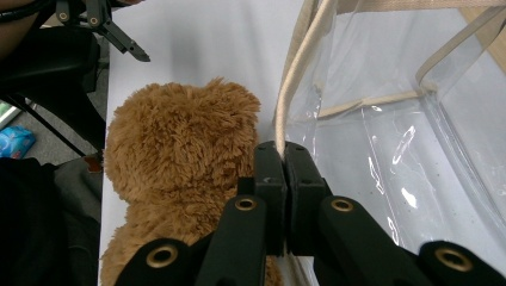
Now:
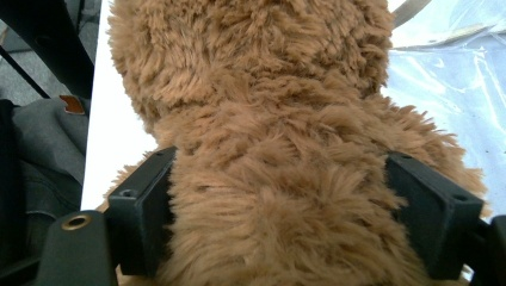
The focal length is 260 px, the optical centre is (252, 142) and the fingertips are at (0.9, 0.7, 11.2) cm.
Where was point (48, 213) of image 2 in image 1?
[82, 247]
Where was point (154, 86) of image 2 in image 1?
[125, 191]
